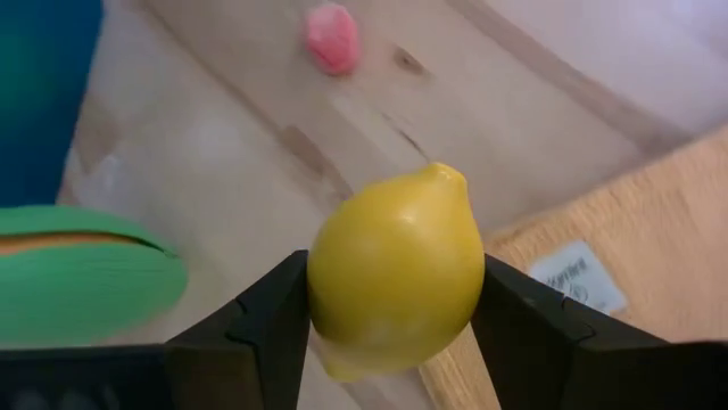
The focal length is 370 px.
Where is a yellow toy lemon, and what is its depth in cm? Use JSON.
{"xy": [398, 260], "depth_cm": 8.1}
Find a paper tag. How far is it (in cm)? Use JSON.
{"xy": [570, 271], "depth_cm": 14.5}
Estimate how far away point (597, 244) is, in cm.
14.4
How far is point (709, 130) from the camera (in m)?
0.154
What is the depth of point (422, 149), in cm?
17.3
